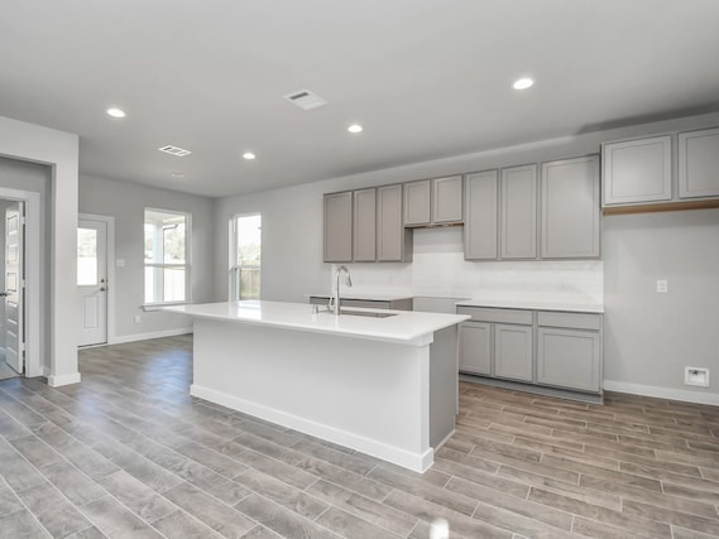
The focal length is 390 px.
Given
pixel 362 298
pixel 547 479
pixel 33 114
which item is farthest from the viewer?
pixel 362 298

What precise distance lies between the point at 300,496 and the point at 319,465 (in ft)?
1.11

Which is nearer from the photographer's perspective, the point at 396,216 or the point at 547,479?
the point at 547,479

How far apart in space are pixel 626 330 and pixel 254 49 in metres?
4.11

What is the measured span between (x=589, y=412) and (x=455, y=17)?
3.23m

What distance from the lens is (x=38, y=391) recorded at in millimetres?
3686

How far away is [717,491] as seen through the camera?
2.20 metres

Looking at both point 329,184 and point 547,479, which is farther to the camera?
point 329,184

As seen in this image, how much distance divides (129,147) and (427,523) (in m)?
4.68

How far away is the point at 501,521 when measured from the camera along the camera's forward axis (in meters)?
1.89

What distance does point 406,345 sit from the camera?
241 centimetres

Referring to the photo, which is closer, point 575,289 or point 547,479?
point 547,479

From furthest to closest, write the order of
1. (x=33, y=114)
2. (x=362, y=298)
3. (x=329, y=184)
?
(x=329, y=184) → (x=362, y=298) → (x=33, y=114)

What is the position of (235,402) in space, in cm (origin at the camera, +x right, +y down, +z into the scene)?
(-107, 115, 330)

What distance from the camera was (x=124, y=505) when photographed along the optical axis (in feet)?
6.42

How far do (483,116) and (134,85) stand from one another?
9.62 feet

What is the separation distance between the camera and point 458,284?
4806 millimetres

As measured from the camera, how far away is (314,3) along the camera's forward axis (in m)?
2.04

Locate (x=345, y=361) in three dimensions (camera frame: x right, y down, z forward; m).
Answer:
(-0.10, 0.64, 2.69)

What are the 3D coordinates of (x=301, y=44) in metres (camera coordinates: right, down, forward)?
(-0.37, -1.41, 2.42)

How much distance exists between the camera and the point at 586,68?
2.75m

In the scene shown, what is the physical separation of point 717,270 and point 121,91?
528cm

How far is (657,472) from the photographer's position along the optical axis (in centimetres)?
239
